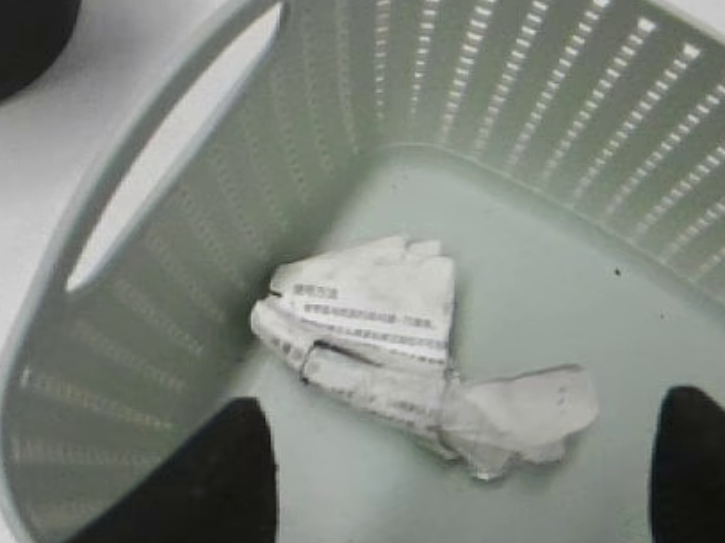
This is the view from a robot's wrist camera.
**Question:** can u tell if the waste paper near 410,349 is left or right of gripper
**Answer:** left

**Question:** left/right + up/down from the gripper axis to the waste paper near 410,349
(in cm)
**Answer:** left 1.3 and down 3.3

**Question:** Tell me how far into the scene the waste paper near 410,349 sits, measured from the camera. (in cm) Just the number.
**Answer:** 21.5

